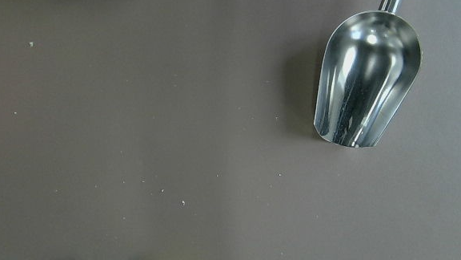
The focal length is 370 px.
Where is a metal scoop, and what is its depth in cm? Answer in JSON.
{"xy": [371, 61], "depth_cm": 39.8}
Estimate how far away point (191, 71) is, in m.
0.425
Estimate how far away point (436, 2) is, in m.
0.419
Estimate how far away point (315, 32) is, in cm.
42.2
